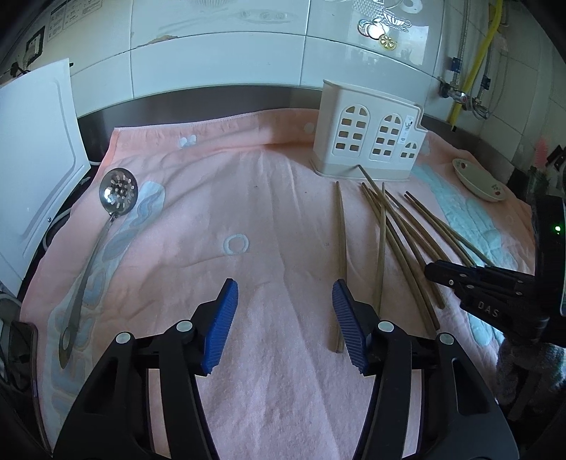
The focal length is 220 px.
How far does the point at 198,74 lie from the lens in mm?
300

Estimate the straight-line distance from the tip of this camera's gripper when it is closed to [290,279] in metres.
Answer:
0.063

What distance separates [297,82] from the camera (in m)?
0.350

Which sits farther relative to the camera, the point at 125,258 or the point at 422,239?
the point at 422,239

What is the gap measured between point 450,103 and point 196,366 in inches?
27.95

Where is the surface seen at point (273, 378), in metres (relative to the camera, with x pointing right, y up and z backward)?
(-0.008, -0.107, -0.130)

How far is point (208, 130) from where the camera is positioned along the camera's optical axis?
1.140 feet

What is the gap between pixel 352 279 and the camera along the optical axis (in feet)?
0.649

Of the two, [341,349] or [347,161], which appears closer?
[341,349]

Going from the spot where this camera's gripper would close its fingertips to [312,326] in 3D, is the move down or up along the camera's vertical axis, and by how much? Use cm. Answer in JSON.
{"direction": "down", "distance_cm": 4.4}

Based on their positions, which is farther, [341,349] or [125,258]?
[125,258]

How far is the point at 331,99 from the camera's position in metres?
0.249

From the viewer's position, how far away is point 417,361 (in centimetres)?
5.6

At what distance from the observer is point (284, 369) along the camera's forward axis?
5.31 inches

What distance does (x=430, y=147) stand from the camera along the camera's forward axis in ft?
1.489

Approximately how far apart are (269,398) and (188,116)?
0.422 metres

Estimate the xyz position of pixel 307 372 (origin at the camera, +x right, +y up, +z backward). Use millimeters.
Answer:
(17, -105, -135)

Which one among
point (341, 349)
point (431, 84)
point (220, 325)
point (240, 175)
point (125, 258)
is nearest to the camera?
point (220, 325)

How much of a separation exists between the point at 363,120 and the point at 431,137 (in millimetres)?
327

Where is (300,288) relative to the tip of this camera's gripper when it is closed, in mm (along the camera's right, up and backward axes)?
(13, -18, -56)

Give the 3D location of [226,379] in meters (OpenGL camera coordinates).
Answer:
(-0.041, -0.107, -0.124)

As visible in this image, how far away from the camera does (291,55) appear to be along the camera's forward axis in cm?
30.6

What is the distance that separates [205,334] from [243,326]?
0.093 meters

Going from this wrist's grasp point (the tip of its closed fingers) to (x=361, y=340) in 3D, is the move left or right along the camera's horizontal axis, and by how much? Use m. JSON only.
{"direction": "right", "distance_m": 0.027}

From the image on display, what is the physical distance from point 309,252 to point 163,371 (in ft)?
0.592

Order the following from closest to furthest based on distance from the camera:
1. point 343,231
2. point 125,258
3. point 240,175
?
point 125,258
point 343,231
point 240,175

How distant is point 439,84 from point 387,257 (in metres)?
0.510
